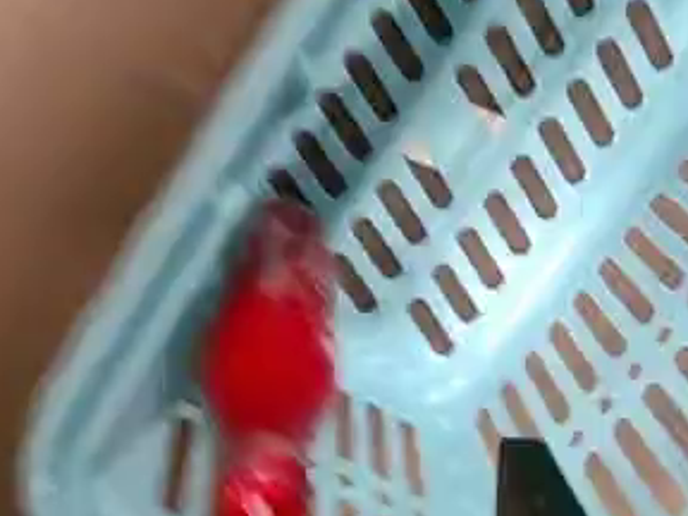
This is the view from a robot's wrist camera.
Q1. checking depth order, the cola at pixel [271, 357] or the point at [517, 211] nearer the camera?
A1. I'd say the cola at pixel [271, 357].

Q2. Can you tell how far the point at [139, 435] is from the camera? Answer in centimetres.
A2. The point at [139, 435] sits about 33.6 cm away.

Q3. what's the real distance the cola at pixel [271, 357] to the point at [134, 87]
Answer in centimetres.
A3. The distance is about 15.7 cm.

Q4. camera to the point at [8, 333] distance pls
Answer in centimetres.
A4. About 46.1 cm from the camera.

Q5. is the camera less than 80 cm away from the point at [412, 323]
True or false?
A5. True.

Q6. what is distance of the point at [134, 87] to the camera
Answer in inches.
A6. It's about 16.3 in away.

